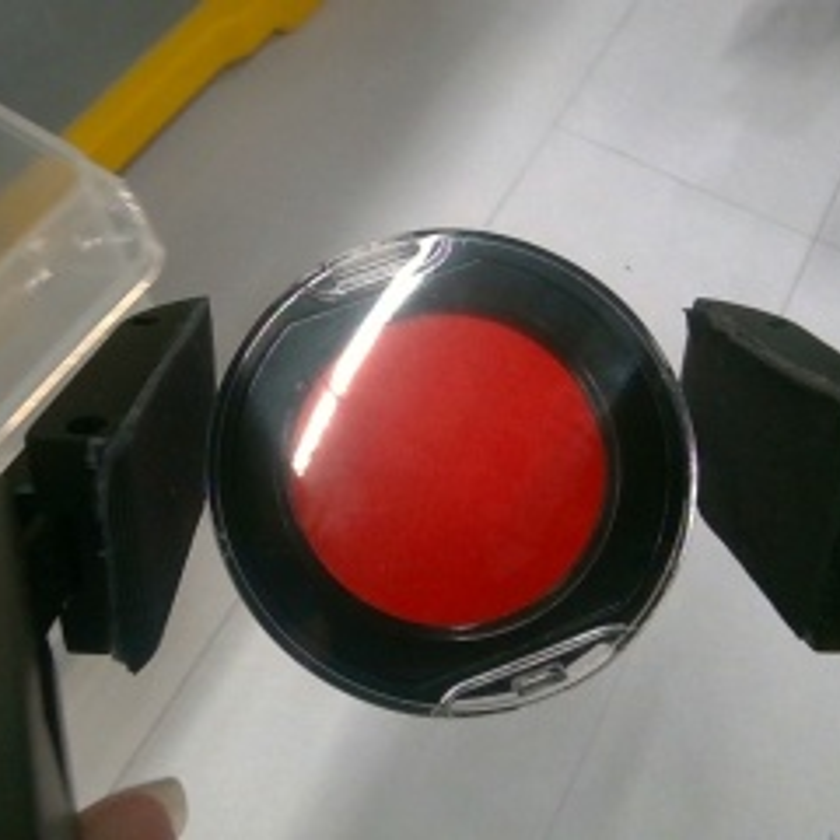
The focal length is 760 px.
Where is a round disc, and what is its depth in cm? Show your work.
Position in the image: (449, 474)
Edge pixels: (344, 584), (564, 364)
Span in the image = sqrt((564 - 344)**2 + (584 - 364)**2) = 311 px
Physical span ~ 3.7 cm
Depth = focal length * physical span / span in the image = 760 * 3.7 / 311 = 9.0 cm
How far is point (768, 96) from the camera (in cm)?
26.8
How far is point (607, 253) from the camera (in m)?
0.240
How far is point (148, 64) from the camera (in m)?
0.239
